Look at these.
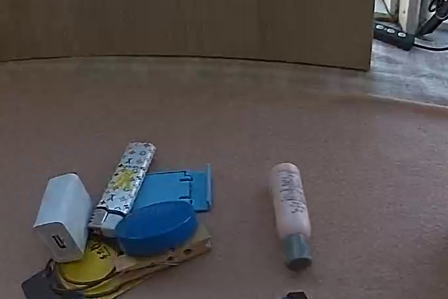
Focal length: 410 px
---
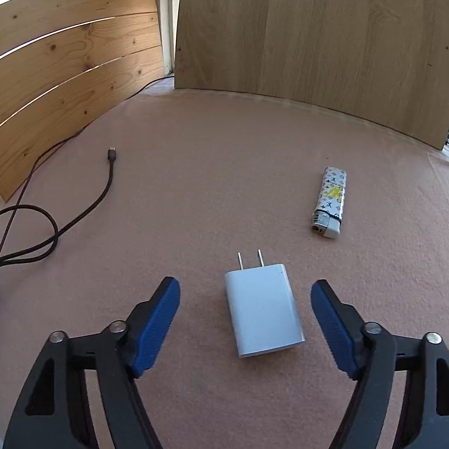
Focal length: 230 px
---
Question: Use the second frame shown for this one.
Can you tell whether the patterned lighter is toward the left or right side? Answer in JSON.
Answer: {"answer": "right"}

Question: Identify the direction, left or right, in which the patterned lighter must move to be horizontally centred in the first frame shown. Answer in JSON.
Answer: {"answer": "right"}

